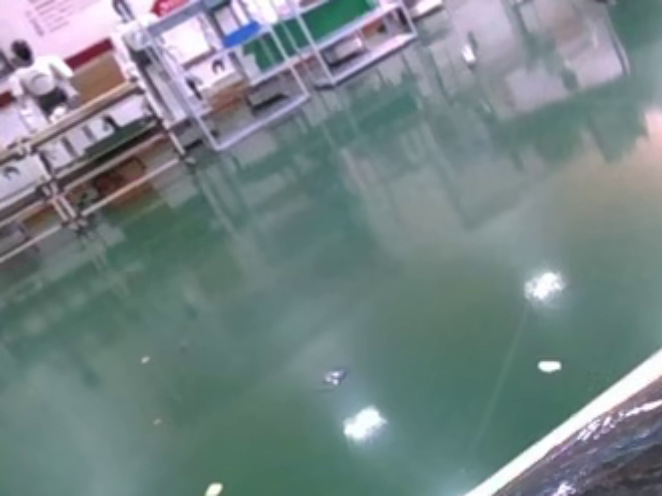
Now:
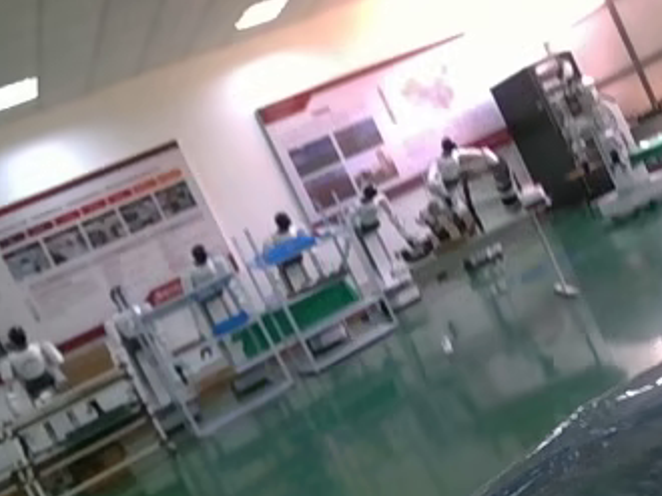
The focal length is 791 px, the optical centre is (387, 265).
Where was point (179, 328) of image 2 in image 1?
[188, 40]
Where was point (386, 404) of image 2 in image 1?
[405, 116]
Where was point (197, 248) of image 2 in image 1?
out of view
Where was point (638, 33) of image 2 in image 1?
out of view
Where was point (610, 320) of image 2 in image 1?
[642, 28]
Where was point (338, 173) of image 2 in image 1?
out of view
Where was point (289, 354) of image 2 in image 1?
[304, 67]
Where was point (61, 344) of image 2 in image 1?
[68, 59]
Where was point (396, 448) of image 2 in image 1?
[415, 159]
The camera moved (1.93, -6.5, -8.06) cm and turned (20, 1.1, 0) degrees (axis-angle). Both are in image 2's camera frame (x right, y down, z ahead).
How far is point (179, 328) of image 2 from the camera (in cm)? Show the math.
Same point in image 1: (188, 40)
Lens distortion: small
Without the rotation = (188, 40) rotated by (-20, -1.1, 0) degrees = (179, 322)
Parallax in y = 322 - 328 = -6 px, too small to triangulate
Depth by eye ≈ 646.0 cm
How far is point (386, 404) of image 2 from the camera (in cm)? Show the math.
Same point in image 1: (405, 116)
Lens distortion: small
Without the rotation = (405, 116) rotated by (-20, -1.1, 0) degrees = (390, 395)
Parallax in y = 395 - 404 = -9 px, too small to triangulate
Depth by eye ≈ 465.3 cm
